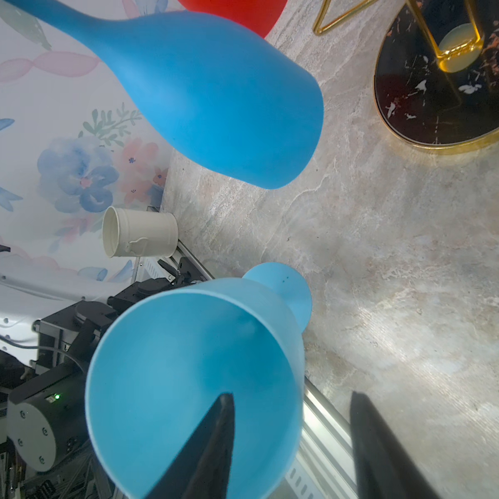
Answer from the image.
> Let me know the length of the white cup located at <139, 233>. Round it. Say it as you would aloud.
Fourteen centimetres.
